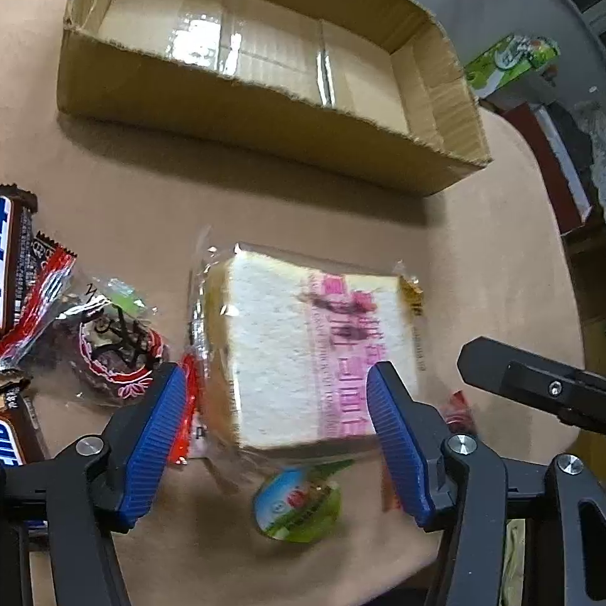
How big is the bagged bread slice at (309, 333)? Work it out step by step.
Real size ≈ 7.4 cm
Edge pixels: (309, 266), (310, 445)
Size in the image = √((310 − 309)² + (445 − 266)²) = 179 px
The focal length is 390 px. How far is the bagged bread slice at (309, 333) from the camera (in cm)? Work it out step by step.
Distance = focal length × real size ÷ size in the image = 390 × 7.4 ÷ 179 = 16.1 cm
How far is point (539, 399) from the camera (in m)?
0.109
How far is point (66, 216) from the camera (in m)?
0.156
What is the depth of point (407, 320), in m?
0.184
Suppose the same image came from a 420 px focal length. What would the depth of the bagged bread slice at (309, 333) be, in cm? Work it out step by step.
Distance = focal length × real size ÷ size in the image = 420 × 7.4 ÷ 179 = 17.4 cm
